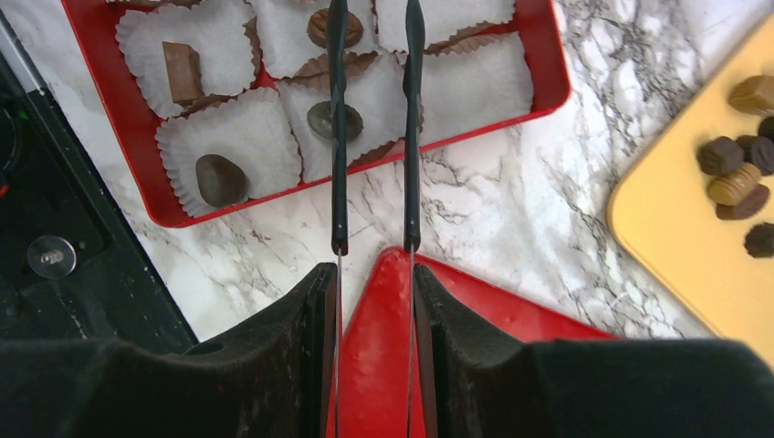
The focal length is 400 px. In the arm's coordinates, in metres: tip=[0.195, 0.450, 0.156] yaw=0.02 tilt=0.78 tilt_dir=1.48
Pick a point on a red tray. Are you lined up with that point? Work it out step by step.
Red tray: at (154, 186)
Going straight down, the gripper lands at: (362, 228)
Gap right in the picture ~ -0.120 m
Gap up in the picture ~ 0.032 m
Picture right, in the arm's axes = (cos(yaw), sin(yaw)) = (cos(0.02), sin(0.02)) = (1.000, 0.020)
Picture up, in the arm's axes = (-sin(yaw), cos(yaw)) = (-0.020, 1.000)
Move = gap right * picture right + gap up * picture up = -0.120 * (1.000, 0.020) + 0.032 * (-0.020, 1.000) = (-0.121, 0.030) m
Target = tip + move = (0.195, 0.450) + (-0.121, 0.030) = (0.074, 0.480) m
Length of the move = sqrt((-0.121)**2 + 0.030**2) = 0.125 m
Lined up (within 0.02 m)? 0.125 >= 0.02, so no
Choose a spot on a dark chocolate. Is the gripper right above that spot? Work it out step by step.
Dark chocolate: at (721, 154)
Going straight down, the gripper lands at: (362, 228)
Gap right in the picture ~ 0.257 m
Gap up in the picture ~ 0.051 m
Picture right, in the arm's axes = (cos(yaw), sin(yaw)) = (cos(0.02), sin(0.02)) = (1.000, 0.020)
Picture up, in the arm's axes = (-sin(yaw), cos(yaw)) = (-0.020, 1.000)
Move = gap right * picture right + gap up * picture up = 0.257 * (1.000, 0.020) + 0.051 * (-0.020, 1.000) = (0.256, 0.056) m
Target = tip + move = (0.195, 0.450) + (0.256, 0.056) = (0.451, 0.506) m
Length of the move = sqrt(0.256**2 + 0.056**2) = 0.262 m
Lined up (within 0.02 m)? 0.262 >= 0.02, so no
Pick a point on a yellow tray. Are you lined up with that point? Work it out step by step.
Yellow tray: at (686, 244)
Going straight down, the gripper lands at: (362, 228)
Gap right in the picture ~ 0.256 m
Gap up in the picture ~ -0.018 m
Picture right, in the arm's axes = (cos(yaw), sin(yaw)) = (cos(0.02), sin(0.02)) = (1.000, 0.020)
Picture up, in the arm's axes = (-sin(yaw), cos(yaw)) = (-0.020, 1.000)
Move = gap right * picture right + gap up * picture up = 0.256 * (1.000, 0.020) + (-0.018) * (-0.020, 1.000) = (0.256, -0.013) m
Target = tip + move = (0.195, 0.450) + (0.256, -0.013) = (0.451, 0.437) m
Length of the move = sqrt(0.256**2 + (-0.013)**2) = 0.256 m
Lined up (within 0.02 m)? 0.256 >= 0.02, so no
